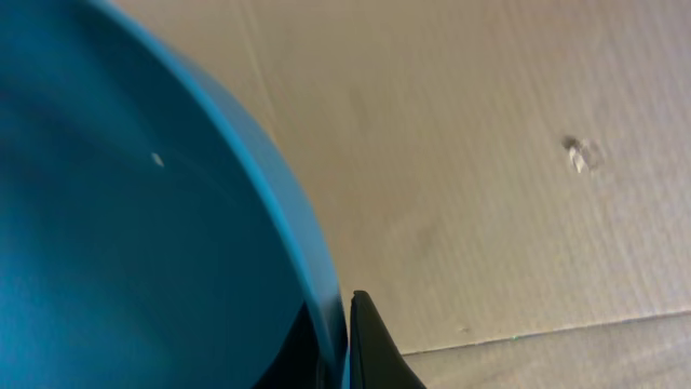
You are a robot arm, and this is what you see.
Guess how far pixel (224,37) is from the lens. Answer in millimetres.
Roughly 282 millimetres.
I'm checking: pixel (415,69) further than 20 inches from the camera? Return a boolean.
False
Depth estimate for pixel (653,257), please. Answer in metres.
Roughly 0.207 metres.
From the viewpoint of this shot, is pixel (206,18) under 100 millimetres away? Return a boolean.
False
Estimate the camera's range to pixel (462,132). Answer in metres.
Roughly 0.232 metres.
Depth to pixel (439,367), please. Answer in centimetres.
Roughly 25.8 centimetres.
